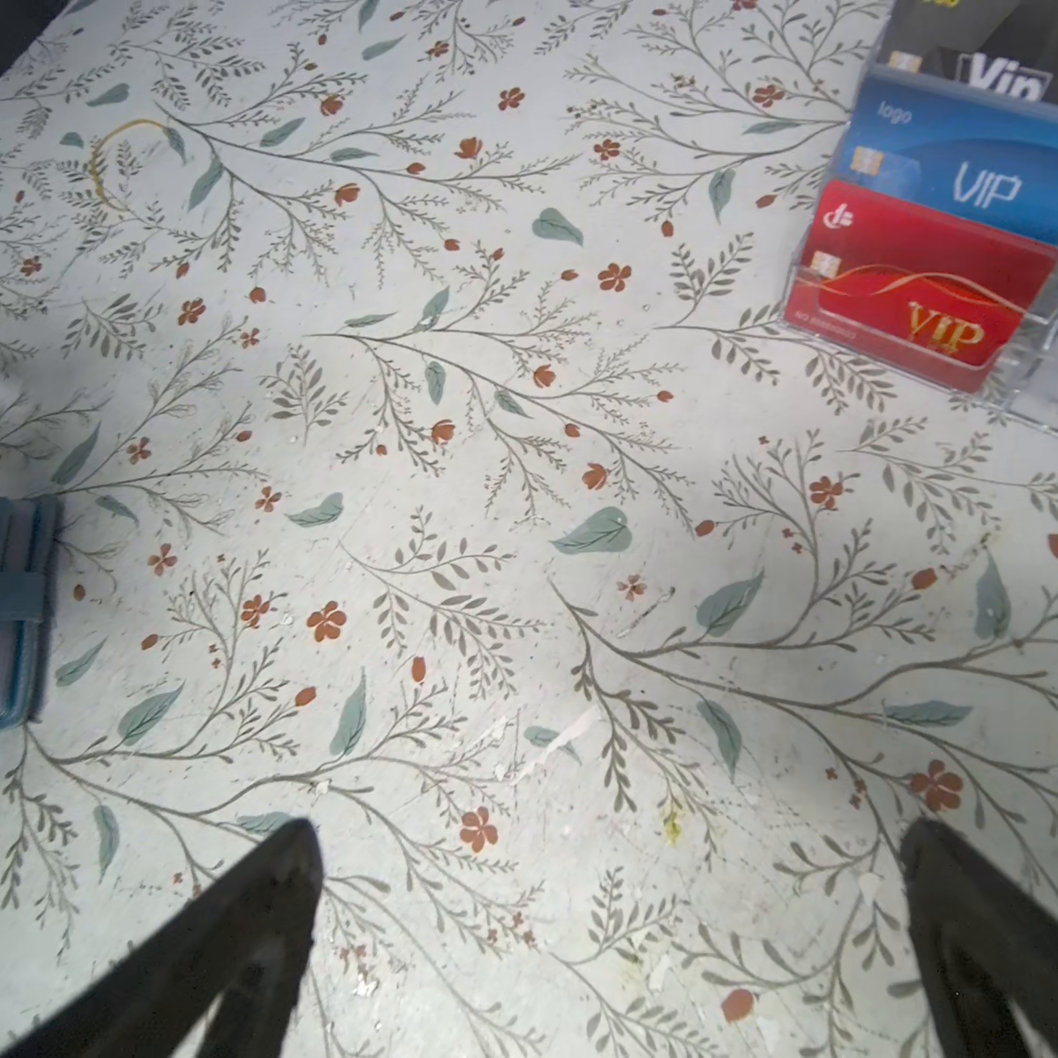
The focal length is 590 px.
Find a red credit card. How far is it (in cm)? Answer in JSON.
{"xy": [913, 273], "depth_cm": 23.1}
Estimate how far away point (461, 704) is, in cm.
23.5
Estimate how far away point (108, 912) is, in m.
0.23
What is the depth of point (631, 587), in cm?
24.1
